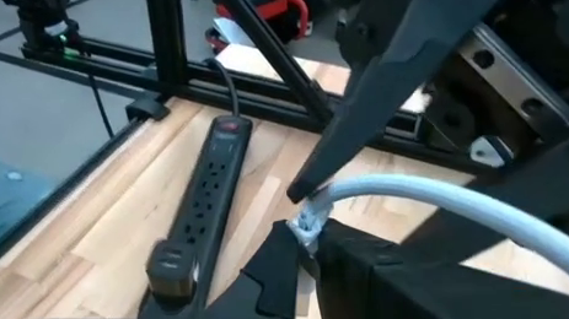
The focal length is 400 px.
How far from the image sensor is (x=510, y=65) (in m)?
0.13

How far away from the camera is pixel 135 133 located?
50.0 centimetres

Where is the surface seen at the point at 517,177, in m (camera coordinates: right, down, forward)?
(0.061, 0.005, 0.109)

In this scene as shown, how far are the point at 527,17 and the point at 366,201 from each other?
32.3 cm

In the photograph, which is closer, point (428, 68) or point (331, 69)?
point (428, 68)

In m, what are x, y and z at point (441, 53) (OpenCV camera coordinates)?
(0.041, -0.028, 0.109)

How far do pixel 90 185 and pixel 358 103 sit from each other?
400 millimetres

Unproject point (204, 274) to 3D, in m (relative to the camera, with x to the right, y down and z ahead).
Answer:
(-0.067, 0.095, 0.324)

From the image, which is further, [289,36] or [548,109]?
[289,36]

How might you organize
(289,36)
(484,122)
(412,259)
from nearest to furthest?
(412,259) → (484,122) → (289,36)

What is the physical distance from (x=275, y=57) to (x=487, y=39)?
1.199 feet

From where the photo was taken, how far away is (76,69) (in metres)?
0.61

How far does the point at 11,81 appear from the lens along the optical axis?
1.87 m

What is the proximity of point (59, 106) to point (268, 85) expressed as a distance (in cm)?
156.6

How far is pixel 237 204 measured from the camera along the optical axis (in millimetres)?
421

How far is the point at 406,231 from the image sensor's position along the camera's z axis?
1.342ft

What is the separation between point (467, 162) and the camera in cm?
47.5

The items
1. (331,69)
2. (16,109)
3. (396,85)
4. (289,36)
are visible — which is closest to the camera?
(396,85)

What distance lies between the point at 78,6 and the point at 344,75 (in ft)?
8.39

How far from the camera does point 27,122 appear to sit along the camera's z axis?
1644 millimetres

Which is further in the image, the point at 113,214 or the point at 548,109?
the point at 113,214

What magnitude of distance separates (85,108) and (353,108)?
189.8cm

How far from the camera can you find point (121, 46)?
0.63 meters
